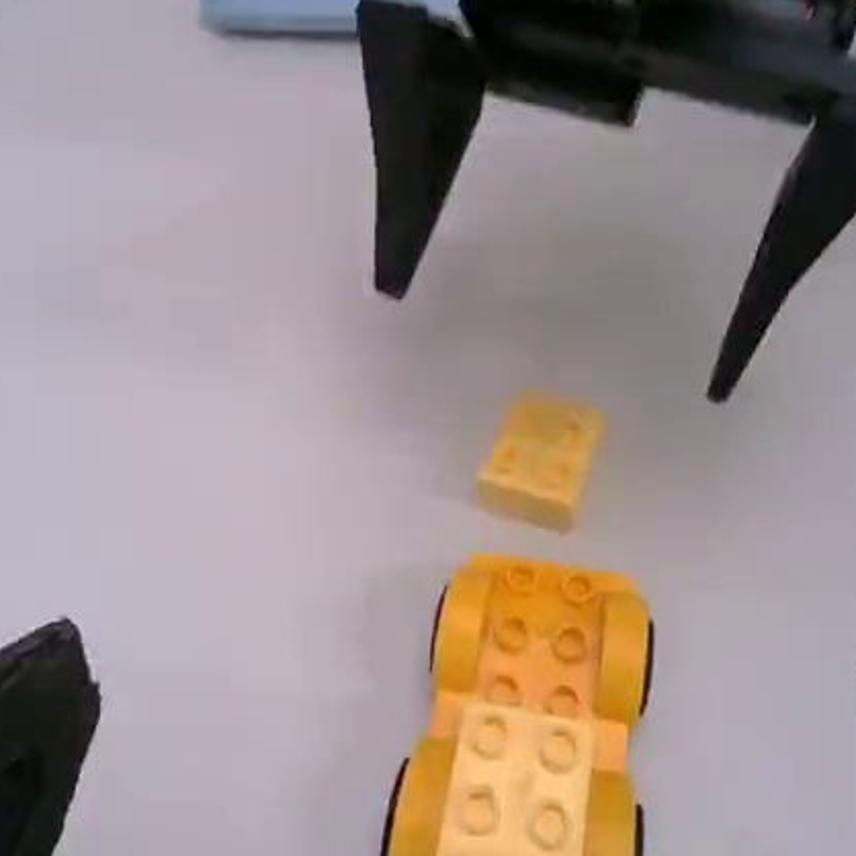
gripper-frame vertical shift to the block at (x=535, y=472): 6.9 cm down
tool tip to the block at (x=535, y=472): 16.2 cm
